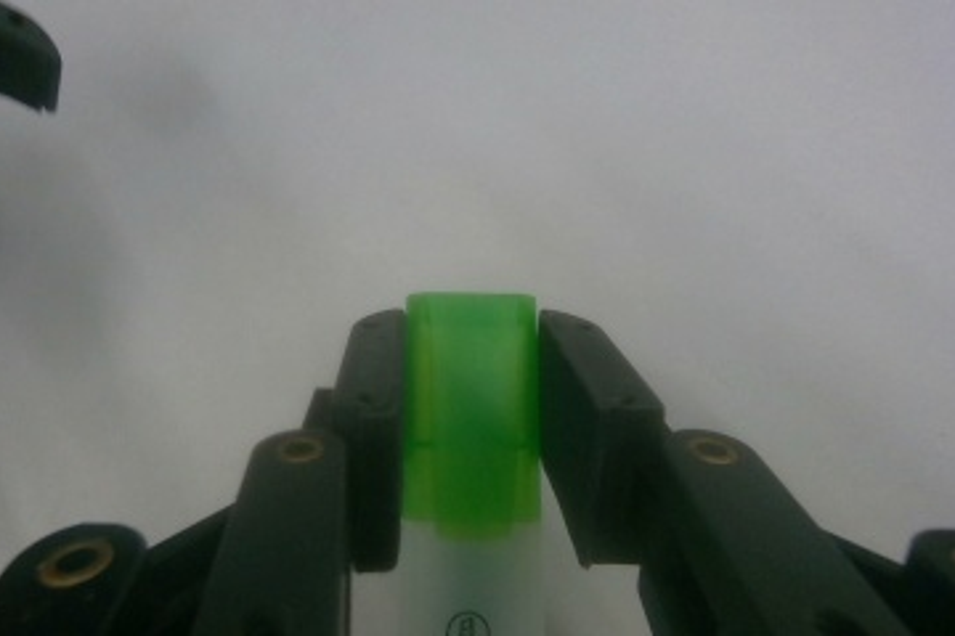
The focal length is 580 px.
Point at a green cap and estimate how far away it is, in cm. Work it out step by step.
Pixel: (470, 441)
Endpoints: (470, 295), (470, 536)
Apparent span = 536 - 295 = 241 px
Physical span: about 3.8 cm
Distance from the camera = focal length * physical span / apparent span = 580 * 3.8 / 241 = 9.1 cm
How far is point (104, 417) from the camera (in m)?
0.156
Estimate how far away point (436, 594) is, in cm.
9.1
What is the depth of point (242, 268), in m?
0.173
